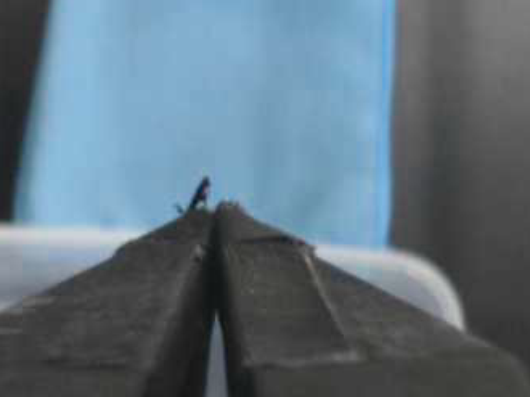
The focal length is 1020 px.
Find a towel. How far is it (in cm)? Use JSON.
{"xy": [214, 81], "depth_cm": 42.0}
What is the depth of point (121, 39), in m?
0.43
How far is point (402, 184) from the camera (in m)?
0.41
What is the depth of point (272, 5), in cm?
43.2
